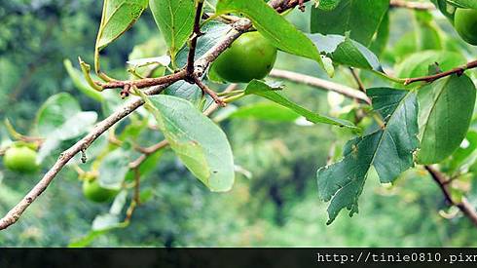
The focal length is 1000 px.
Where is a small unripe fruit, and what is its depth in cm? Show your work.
Position in the image: (246, 58)
Edges: (215, 73), (274, 46)
Span in the image = √((274 - 215)² + (73 - 46)²) = 65 px
True span ≈ 3.0 cm
Depth = focal length × true span / span in the image = 1000 × 3.0 / 65 = 46.2 cm
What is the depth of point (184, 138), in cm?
40.5
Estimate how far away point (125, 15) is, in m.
0.428
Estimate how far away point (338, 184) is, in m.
0.501
